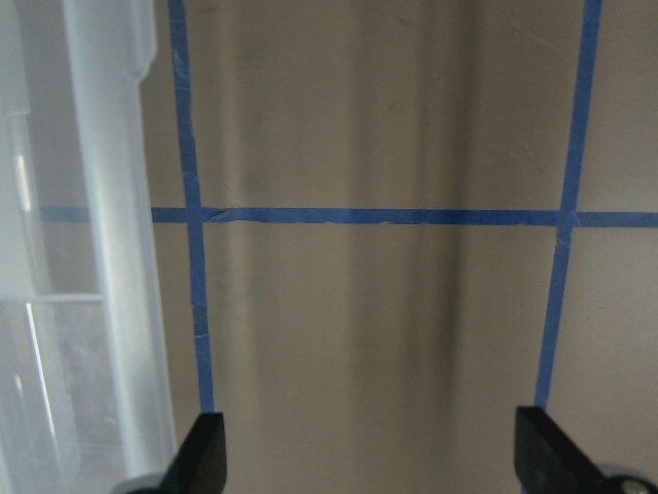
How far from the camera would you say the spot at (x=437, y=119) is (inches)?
About 11.3 in
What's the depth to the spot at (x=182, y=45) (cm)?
About 27.7 cm
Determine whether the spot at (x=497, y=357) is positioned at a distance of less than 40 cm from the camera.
Yes
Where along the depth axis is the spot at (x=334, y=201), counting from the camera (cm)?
About 30.2 cm
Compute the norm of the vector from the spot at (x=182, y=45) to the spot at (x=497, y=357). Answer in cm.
About 28.4 cm
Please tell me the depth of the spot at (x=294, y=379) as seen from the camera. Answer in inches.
About 13.3 in
